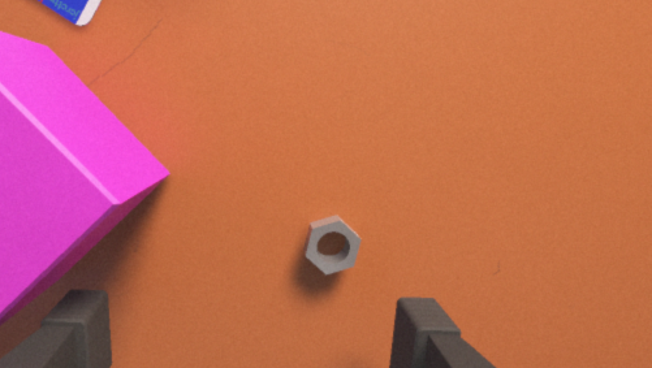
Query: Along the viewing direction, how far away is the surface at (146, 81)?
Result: 11.2 cm
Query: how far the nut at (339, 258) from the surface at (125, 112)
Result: 6.7 cm
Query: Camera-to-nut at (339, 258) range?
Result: 12.1 cm
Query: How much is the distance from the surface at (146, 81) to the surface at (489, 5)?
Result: 8.7 cm
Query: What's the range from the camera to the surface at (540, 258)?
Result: 13.3 cm
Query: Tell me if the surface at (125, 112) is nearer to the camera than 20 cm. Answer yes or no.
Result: yes
